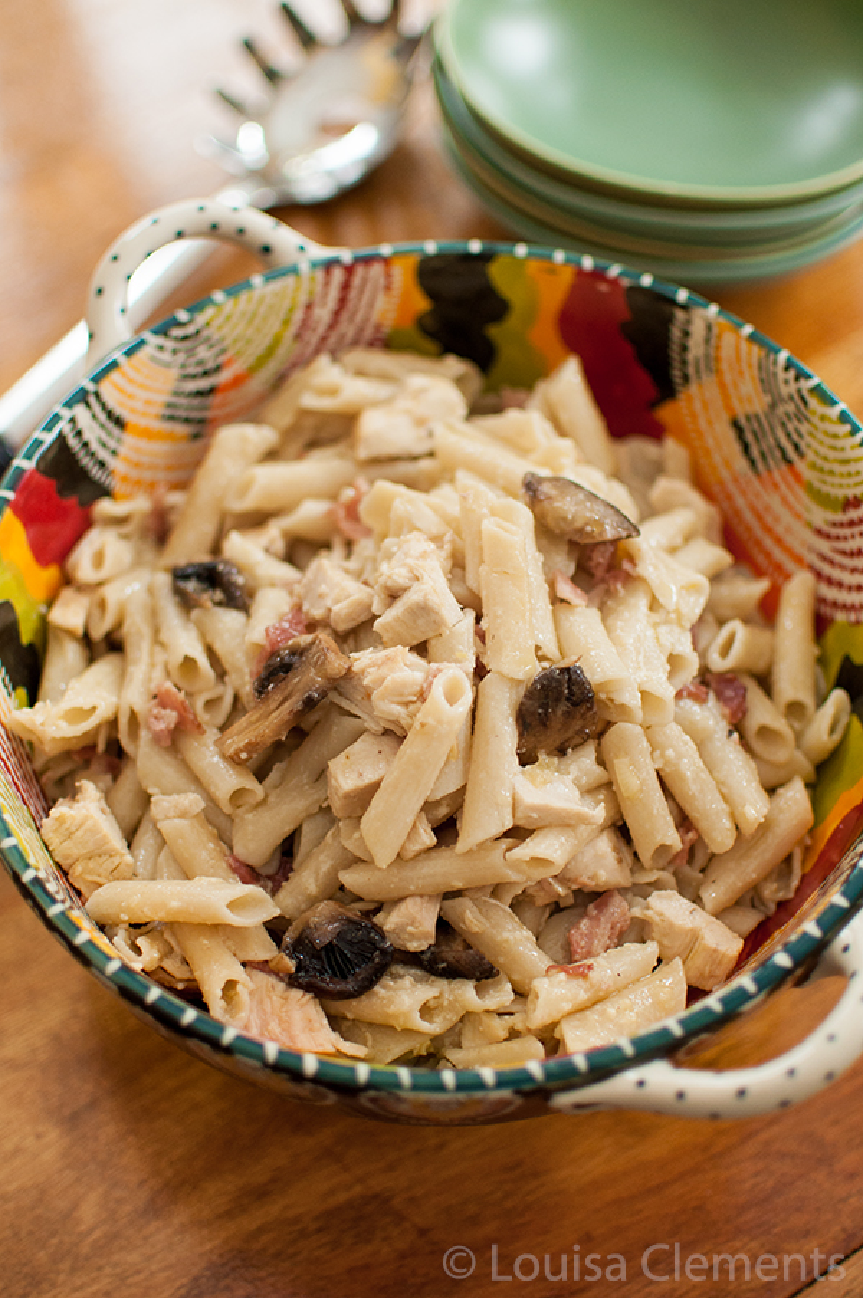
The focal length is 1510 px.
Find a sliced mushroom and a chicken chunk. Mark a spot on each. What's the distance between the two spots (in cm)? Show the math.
Sliced mushroom: pixel (285, 693), depth ≈ 46.4 cm
Chicken chunk: pixel (291, 1018), depth ≈ 43.7 cm
Gap in the image plane ≈ 9.3 cm
Depth gap = 46.4 − 43.7 = 2.7 cm
Total distance = √(gap in the image plane² + depth gap²) = √(9.3² + 2.7²) = 9.7 cm
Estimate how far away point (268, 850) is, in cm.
46.9
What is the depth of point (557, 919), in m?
0.469
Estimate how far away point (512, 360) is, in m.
0.585
